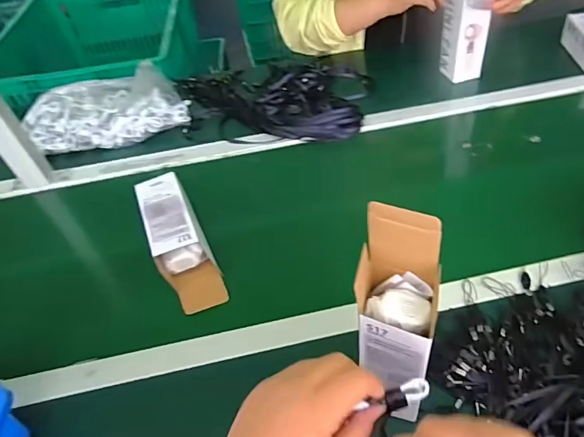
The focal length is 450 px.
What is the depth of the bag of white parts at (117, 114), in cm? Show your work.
Endpoints: (28, 135), (177, 91)
Real span ≈ 30.5 cm
Apparent span = √((177 − 28)² + (135 − 91)²) = 155 px
Depth = focal length × real span ÷ apparent span = 450 × 30.5 ÷ 155 = 88.5 cm
